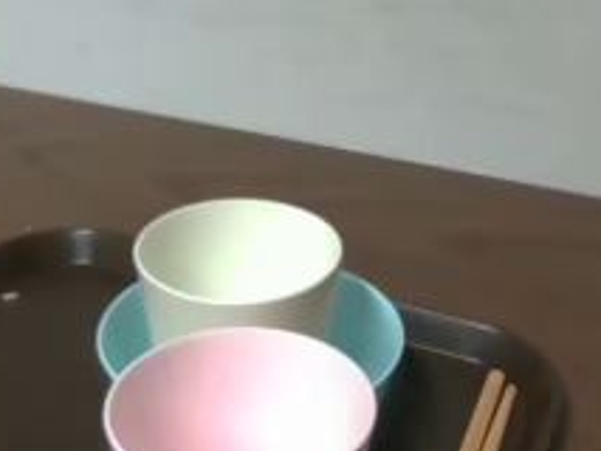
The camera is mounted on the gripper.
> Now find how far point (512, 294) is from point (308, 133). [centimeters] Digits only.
24.0
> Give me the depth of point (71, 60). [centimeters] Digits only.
73.7
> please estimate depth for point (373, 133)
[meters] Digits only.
0.656
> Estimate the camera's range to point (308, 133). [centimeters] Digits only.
67.7
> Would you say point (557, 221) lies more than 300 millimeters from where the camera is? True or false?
True.
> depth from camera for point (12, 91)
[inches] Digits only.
29.9
